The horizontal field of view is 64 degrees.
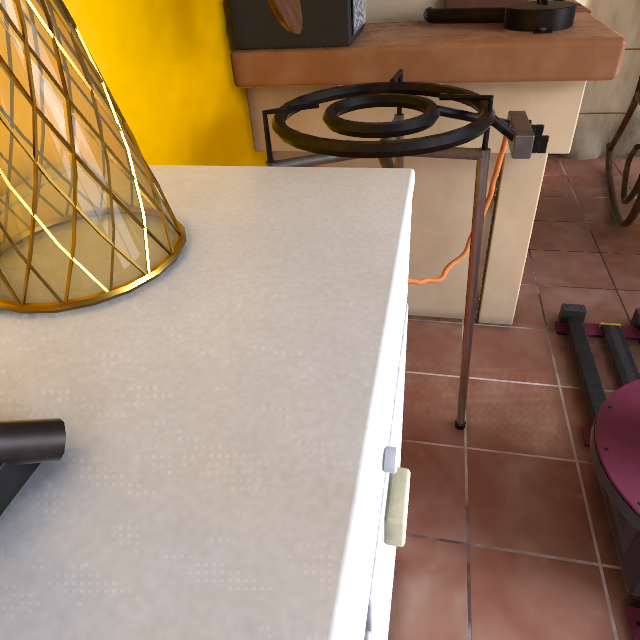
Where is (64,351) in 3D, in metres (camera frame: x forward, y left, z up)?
(0.344, 0.173, -0.021)

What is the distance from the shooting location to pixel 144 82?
0.848m

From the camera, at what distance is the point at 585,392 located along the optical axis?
4.520ft

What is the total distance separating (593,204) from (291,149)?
1.629 m

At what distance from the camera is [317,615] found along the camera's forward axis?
7.89 inches

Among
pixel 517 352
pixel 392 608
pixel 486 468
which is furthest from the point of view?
pixel 517 352

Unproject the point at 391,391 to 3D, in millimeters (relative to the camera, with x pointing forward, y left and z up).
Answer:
(457, -64, -64)

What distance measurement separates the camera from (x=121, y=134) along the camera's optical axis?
0.383 m

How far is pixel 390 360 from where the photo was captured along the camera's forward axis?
0.409 metres

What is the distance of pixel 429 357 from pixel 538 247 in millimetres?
827

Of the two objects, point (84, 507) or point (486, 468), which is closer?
point (84, 507)

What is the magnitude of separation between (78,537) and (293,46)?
3.765 feet

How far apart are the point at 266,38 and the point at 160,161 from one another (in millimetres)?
440

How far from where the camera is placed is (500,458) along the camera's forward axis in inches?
49.50

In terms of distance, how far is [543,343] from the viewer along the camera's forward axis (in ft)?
5.193

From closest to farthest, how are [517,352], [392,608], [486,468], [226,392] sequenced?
[226,392]
[392,608]
[486,468]
[517,352]

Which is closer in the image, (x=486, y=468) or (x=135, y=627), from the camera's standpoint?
(x=135, y=627)

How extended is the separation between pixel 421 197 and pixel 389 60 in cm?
44.7

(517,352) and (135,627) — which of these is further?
(517,352)

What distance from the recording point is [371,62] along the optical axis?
43.89 inches

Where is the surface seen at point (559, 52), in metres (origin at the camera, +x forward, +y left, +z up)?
(1.032, -0.488, 0.545)

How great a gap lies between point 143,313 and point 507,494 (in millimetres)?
1066

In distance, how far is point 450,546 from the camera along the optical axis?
1.088 meters
